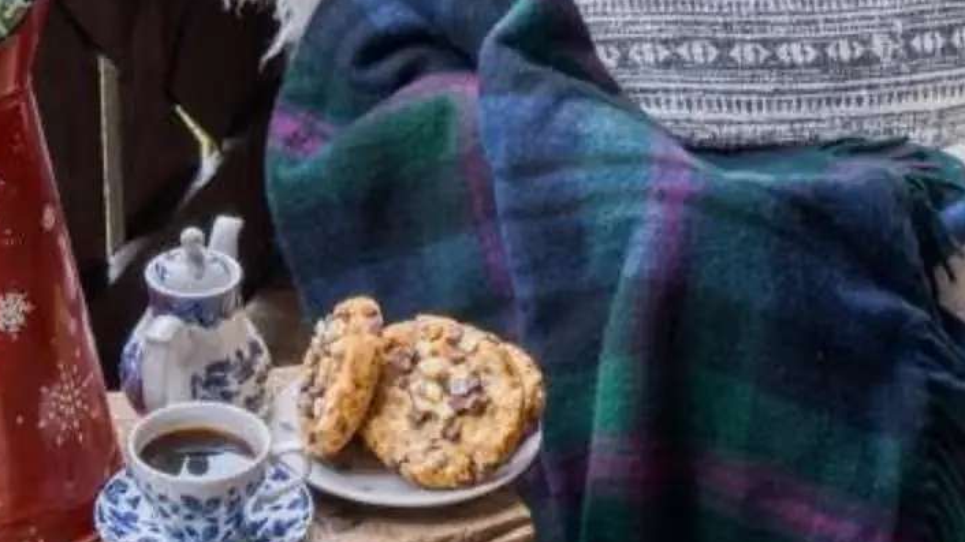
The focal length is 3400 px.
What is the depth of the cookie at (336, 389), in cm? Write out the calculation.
Endpoints: (365, 297), (313, 458)
Physical span ~ 9.0 cm
Span in pixels = sqrt((365 - 313)**2 + (458 - 297)**2) = 169 px
Depth = focal length * physical span / span in pixels = 3400 * 9.0 / 169 = 181.1 cm
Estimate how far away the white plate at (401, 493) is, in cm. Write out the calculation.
Endpoints: (307, 486), (539, 455)
Physical span ~ 12.2 cm
Span in pixels = sqrt((539 - 307)**2 + (486 - 455)**2) = 234 px
Depth = focal length * physical span / span in pixels = 3400 * 12.2 / 234 = 177.3 cm
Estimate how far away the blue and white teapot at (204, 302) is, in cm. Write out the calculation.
Endpoints: (220, 215), (220, 403)
Physical span ~ 10.2 cm
Span in pixels = 403 - 215 = 188 px
Depth = focal length * physical span / span in pixels = 3400 * 10.2 / 188 = 184.5 cm
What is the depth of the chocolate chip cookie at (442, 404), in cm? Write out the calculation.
Endpoints: (370, 404), (544, 404)
Physical span ~ 9.2 cm
Span in pixels = 544 - 370 = 174 px
Depth = focal length * physical span / span in pixels = 3400 * 9.2 / 174 = 179.8 cm
